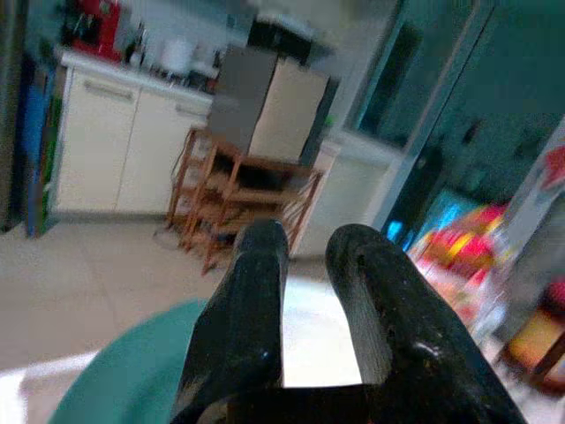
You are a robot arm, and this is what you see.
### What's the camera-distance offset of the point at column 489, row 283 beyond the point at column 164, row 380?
16.6 centimeters

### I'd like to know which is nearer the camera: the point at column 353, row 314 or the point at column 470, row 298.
The point at column 353, row 314

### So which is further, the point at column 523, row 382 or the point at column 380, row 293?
The point at column 523, row 382

